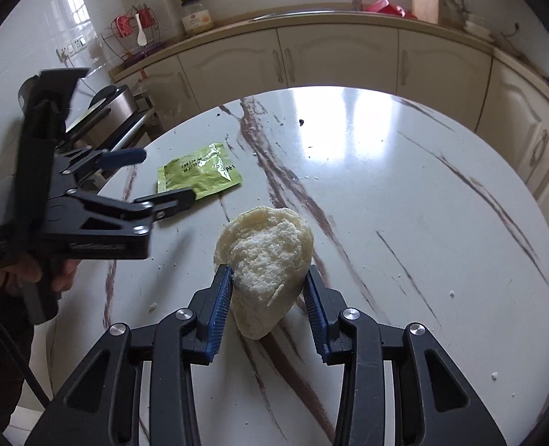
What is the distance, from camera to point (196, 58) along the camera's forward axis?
67.7 centimetres

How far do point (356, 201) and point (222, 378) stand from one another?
149 millimetres

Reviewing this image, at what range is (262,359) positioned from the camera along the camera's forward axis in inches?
4.40

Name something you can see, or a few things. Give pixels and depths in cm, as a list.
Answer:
- worktop [396, 206]: 15.1 cm

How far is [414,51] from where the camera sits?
495mm

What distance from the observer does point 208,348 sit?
0.217ft

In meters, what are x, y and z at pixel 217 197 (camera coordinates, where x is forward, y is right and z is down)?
(0.191, -0.049, -0.022)

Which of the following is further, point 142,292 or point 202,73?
point 202,73

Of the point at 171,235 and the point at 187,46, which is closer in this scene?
the point at 171,235

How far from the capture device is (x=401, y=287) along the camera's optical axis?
4.68 inches

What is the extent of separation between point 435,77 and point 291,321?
92.0 cm

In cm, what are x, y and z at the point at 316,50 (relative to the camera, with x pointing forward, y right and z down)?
(60.1, 15.0, -58.2)

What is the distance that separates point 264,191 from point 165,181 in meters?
0.10

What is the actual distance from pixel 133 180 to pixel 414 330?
1.001 feet

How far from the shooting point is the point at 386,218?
0.484 feet

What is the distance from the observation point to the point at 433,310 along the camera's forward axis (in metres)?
0.10

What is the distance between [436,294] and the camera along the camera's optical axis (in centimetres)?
11.0
